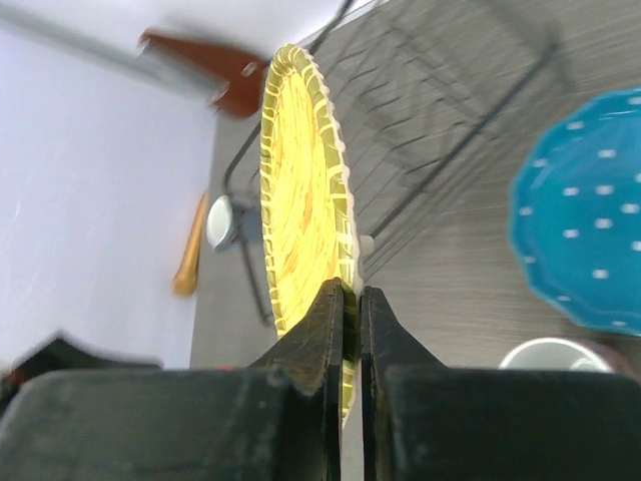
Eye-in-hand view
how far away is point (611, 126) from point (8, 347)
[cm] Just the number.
91.6
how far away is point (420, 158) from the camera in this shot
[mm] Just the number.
499
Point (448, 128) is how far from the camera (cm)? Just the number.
47.5
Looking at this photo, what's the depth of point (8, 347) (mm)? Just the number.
770
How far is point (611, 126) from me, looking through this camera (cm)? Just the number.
33.6
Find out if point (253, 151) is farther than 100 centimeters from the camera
no
